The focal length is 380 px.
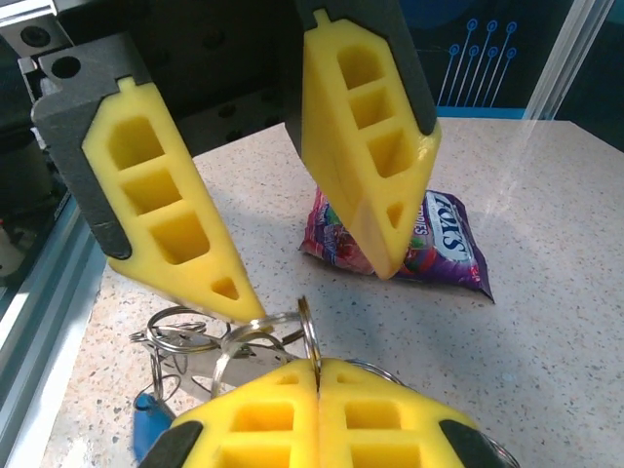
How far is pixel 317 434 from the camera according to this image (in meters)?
0.060

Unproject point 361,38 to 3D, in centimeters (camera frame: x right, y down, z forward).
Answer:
(1.2, -5.0, 9.5)

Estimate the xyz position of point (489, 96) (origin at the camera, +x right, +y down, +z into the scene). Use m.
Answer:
(0.330, -0.266, 0.709)

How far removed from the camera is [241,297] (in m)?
0.087

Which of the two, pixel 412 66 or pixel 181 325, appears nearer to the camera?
pixel 412 66

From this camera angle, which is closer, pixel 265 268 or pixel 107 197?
pixel 107 197

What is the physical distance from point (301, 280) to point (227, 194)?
14.2 cm

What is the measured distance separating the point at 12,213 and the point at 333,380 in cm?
35.4

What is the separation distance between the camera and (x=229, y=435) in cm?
6.0

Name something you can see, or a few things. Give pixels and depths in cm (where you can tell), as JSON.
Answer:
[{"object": "keyring", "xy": [309, 328]}, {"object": "purple candy bag", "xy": [429, 235], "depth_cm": 32.5}]

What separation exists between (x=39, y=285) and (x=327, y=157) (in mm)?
279

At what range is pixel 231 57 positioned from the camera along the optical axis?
0.371 feet

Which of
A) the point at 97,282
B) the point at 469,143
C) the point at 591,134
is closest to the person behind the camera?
the point at 97,282

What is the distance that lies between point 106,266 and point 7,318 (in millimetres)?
71

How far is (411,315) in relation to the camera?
29.4cm

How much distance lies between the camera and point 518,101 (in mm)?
726

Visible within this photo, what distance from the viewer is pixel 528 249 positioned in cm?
37.4

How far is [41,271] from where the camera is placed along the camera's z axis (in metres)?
0.294
